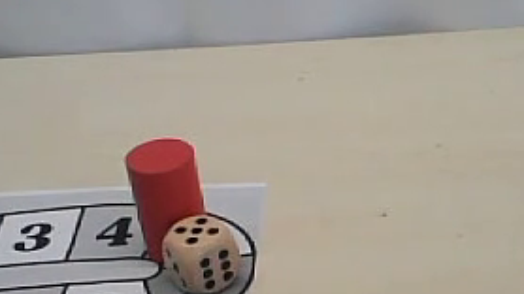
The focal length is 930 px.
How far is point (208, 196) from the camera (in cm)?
52.2
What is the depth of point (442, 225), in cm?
47.6
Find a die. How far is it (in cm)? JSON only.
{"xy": [202, 259], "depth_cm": 43.6}
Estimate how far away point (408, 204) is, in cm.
49.4
